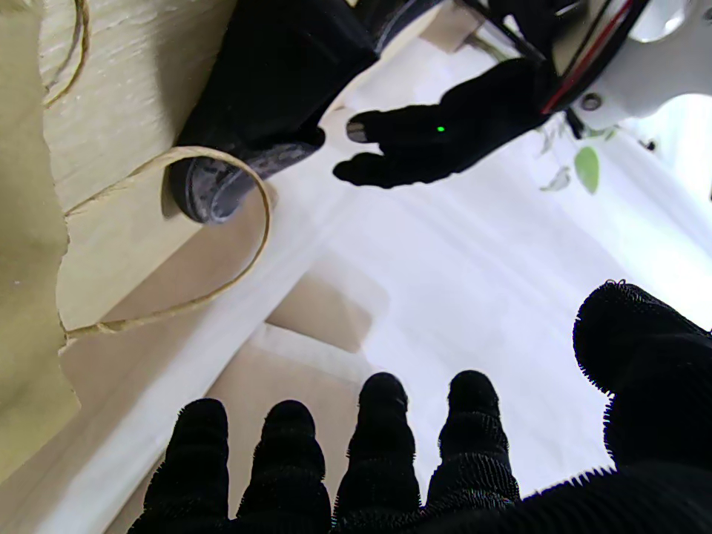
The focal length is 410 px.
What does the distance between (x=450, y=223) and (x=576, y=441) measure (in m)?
0.407

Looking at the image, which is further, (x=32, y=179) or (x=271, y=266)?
(x=271, y=266)

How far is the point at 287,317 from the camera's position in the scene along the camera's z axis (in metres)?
0.558

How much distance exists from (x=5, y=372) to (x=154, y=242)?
36.2cm

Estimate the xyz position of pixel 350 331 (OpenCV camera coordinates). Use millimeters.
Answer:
(-7, 92, 574)

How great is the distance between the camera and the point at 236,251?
57.7 centimetres

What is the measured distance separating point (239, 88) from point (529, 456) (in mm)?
604

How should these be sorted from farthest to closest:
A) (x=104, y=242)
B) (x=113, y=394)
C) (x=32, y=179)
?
(x=113, y=394) → (x=104, y=242) → (x=32, y=179)

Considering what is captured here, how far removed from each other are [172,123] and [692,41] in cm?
33.2

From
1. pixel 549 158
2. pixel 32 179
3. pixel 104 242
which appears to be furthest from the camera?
pixel 549 158

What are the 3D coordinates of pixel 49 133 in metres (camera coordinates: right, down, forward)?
(-0.166, -0.073, 0.230)

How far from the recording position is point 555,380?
2.109ft

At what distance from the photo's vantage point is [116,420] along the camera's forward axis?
0.458 metres

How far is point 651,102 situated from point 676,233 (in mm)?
923

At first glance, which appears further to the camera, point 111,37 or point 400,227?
point 400,227

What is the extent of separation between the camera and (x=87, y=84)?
22.7 centimetres

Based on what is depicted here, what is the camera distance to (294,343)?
54.5 centimetres

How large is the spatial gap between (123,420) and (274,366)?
0.563 ft

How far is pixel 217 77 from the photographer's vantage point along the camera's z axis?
31.9cm

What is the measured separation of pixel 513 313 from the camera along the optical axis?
67.0 cm

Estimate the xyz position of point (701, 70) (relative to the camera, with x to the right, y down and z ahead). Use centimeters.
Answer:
(16.3, -9.2, 17.9)

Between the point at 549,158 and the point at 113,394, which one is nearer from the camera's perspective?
the point at 113,394

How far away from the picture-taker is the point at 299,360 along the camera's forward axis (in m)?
0.538
